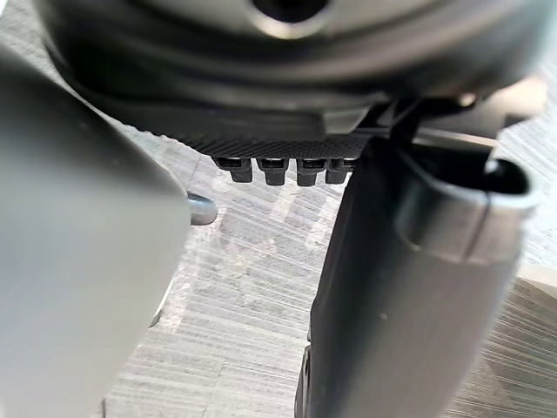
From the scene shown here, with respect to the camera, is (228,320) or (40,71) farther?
(228,320)

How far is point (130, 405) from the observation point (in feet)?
1.922

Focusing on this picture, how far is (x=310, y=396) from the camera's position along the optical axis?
8.7 centimetres

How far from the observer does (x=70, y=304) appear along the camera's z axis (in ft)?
0.442

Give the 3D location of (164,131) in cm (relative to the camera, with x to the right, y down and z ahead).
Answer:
(-2.9, -2.2, 6.1)

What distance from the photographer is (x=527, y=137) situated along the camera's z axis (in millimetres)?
828

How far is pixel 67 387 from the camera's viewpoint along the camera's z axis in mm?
130

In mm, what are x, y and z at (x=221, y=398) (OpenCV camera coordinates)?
(-170, 435, 647)

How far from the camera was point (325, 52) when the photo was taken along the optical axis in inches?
1.55

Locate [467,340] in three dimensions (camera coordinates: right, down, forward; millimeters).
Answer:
(35, 23, 51)

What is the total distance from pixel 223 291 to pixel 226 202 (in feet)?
0.686

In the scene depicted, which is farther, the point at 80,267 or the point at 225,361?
the point at 225,361

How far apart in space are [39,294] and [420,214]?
0.110m

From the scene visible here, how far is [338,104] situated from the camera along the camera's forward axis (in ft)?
0.155

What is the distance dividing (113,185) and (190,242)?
1.601ft

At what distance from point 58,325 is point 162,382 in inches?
25.79

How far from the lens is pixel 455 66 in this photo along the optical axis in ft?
0.130

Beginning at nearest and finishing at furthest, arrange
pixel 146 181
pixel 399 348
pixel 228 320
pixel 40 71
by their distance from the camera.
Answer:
pixel 399 348, pixel 40 71, pixel 146 181, pixel 228 320

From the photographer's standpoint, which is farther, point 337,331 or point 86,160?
point 86,160

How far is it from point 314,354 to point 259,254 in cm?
55.1

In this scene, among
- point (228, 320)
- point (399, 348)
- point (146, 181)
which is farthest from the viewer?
point (228, 320)

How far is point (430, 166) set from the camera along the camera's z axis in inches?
1.84

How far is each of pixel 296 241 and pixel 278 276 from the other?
9.7cm
